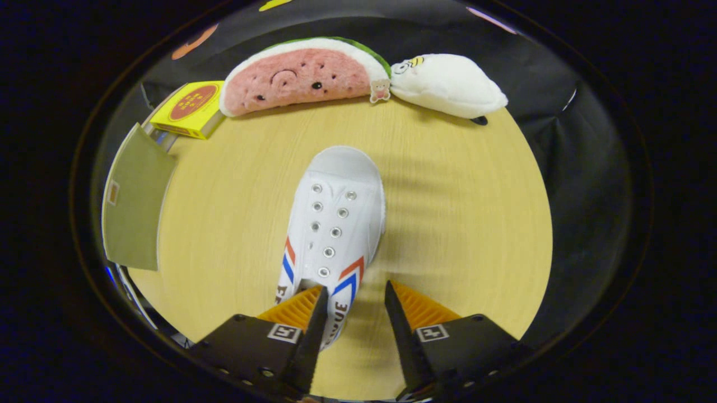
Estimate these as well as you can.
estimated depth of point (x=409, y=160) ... 20.9 centimetres
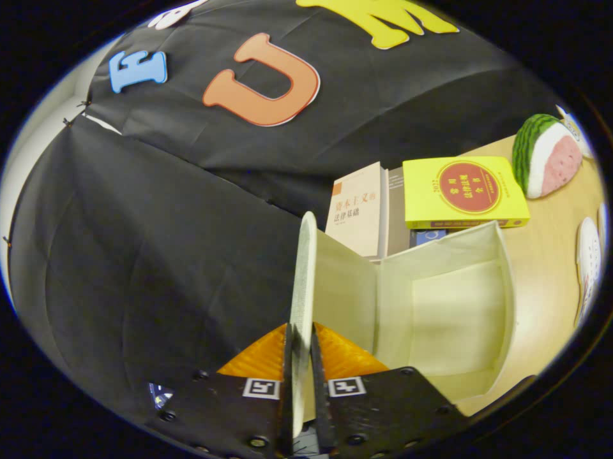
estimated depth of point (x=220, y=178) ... 71.0 centimetres
